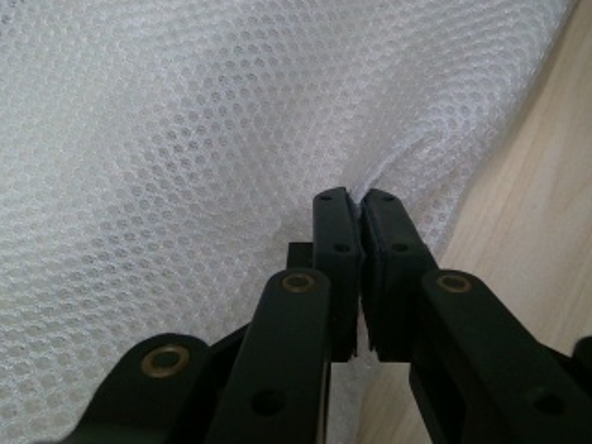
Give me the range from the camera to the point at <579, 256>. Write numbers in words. twelve centimetres
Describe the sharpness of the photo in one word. Soft
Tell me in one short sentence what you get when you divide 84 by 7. Dividing 84 by 7 gives 12.
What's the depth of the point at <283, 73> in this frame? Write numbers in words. eleven centimetres
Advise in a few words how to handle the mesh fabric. Pull gently to avoid snagging
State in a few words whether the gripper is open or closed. Closed, or nearly so
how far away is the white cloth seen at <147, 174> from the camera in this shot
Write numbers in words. eleven centimetres
